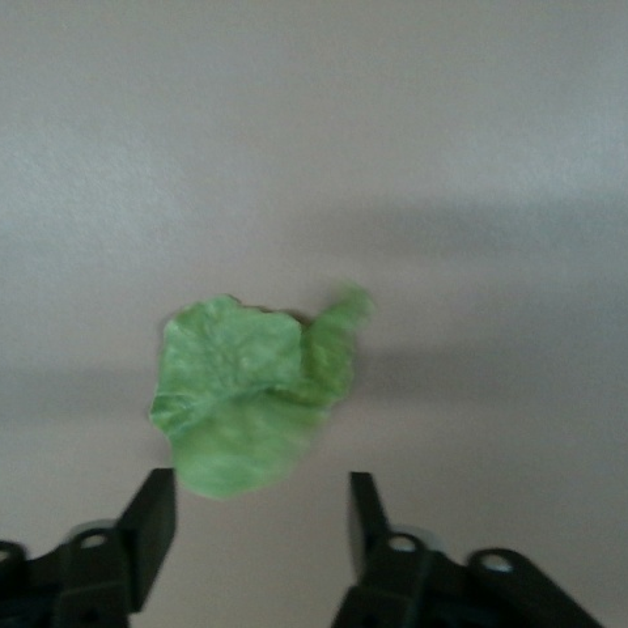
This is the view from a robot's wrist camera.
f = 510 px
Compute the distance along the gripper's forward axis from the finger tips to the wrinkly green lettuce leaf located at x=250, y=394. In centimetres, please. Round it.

14 cm

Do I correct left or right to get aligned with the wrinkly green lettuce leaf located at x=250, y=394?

left

